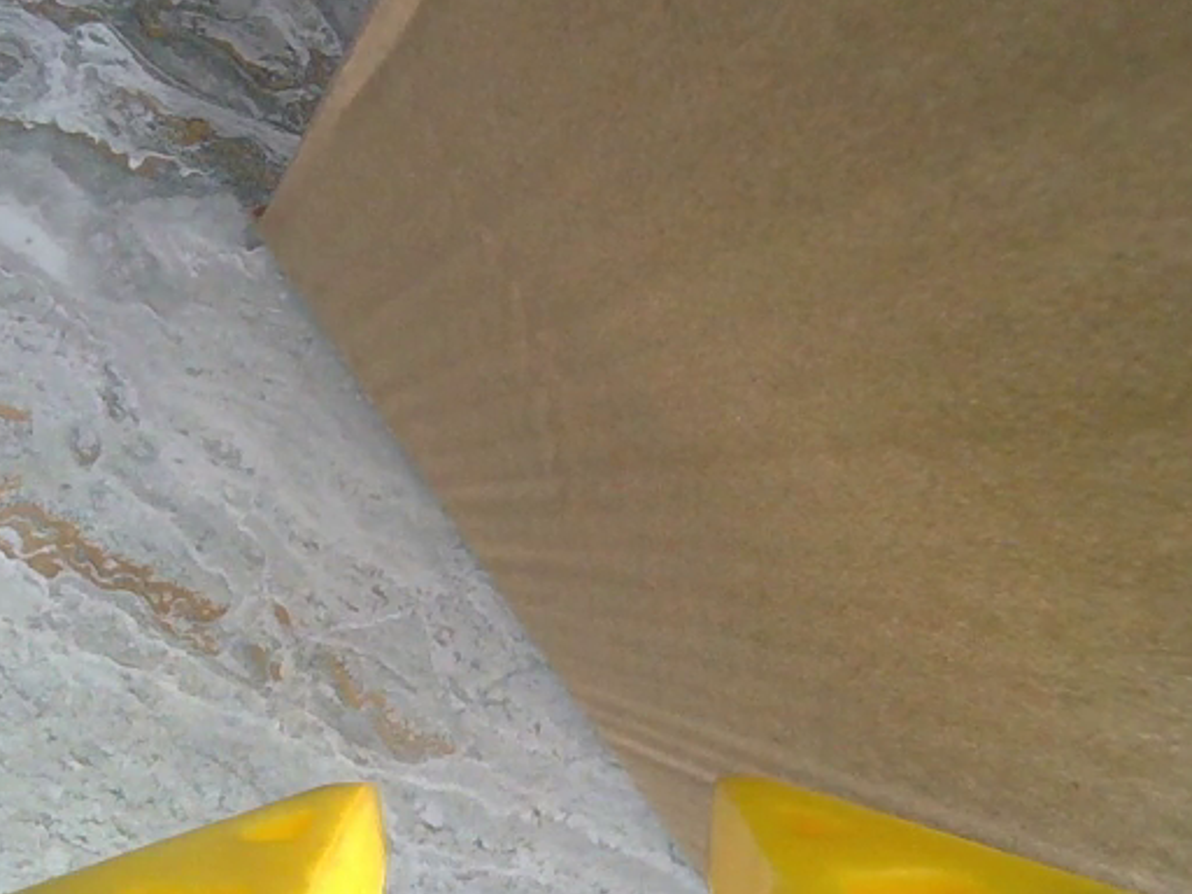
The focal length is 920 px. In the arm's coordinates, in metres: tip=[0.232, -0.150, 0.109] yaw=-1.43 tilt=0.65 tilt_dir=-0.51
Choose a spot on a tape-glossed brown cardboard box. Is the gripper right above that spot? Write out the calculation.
Tape-glossed brown cardboard box: at (788, 280)
Going straight down, the gripper lands at: (339, 687)
Gap right in the picture ≈ 0.012 m
Gap up in the picture ≈ 0.052 m
Picture right, in the arm's axes = (cos(yaw), sin(yaw)) = (cos(-1.43), sin(-1.43)) = (0.140, -0.990)
Picture up, in the arm's axes = (-sin(yaw), cos(yaw)) = (0.990, 0.140)
Move = gap right × picture right + gap up × picture up = 0.012 × (0.140, -0.990) + 0.052 × (0.990, 0.140) = (0.053, -0.005) m
Target = tip + move = (0.232, -0.150) + (0.053, -0.005) = (0.285, -0.155) m
Length of the move = √(0.053² + (-0.005)²) = 0.053 m
Lined up (within 0.02 m)? 0.053 ≥ 0.02, so no
